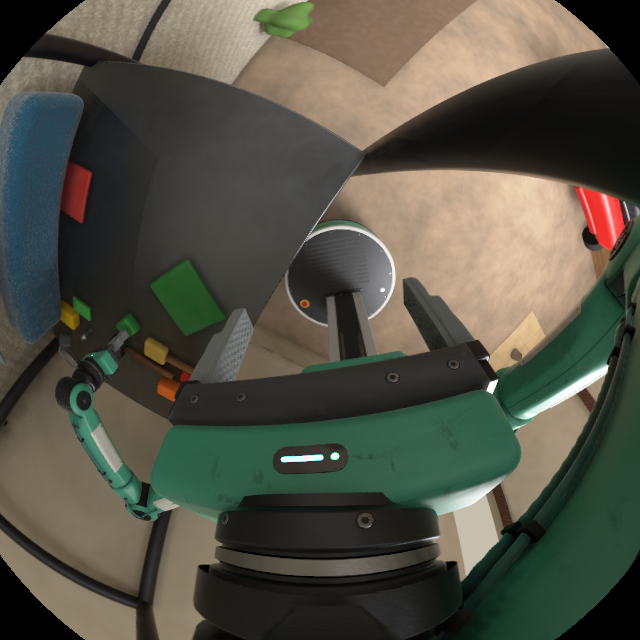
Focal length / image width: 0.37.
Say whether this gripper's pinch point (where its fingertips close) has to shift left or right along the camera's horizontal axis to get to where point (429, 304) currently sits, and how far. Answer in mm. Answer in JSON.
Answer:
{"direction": "right", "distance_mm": 56}

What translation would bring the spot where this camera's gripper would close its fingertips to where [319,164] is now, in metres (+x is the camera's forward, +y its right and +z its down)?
(0.162, -0.004, -0.238)

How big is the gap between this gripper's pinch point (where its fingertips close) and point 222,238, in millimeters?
321

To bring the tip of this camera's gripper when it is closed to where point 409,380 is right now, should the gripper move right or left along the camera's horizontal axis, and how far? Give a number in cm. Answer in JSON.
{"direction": "right", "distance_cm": 2.4}

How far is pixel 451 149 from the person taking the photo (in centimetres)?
10.1

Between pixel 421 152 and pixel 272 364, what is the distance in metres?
1.476

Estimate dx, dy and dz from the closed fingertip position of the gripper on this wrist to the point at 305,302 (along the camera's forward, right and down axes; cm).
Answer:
(109.3, -7.9, -8.2)

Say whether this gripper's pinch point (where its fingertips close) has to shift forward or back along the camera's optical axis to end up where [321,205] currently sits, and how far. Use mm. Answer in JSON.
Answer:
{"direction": "forward", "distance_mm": 200}

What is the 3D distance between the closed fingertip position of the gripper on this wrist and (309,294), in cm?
108.6

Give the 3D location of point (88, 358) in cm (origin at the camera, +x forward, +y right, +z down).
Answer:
(32.7, -48.1, 8.0)

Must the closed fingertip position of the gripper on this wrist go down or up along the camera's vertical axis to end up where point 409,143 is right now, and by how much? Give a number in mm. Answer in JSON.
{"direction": "up", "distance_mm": 134}

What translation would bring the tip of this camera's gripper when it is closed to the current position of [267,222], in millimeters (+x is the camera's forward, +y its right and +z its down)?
(215, -93, -156)

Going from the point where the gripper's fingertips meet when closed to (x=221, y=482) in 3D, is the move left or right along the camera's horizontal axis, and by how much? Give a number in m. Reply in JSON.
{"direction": "left", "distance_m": 0.029}

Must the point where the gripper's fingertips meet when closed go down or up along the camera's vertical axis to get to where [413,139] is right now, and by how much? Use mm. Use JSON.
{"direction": "up", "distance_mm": 129}

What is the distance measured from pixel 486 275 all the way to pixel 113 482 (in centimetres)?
215.2

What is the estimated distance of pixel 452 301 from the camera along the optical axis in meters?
1.559

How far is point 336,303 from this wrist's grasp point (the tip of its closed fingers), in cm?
99.6

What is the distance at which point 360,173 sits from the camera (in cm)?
45.6

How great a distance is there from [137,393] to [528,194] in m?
2.465

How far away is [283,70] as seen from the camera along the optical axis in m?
0.775
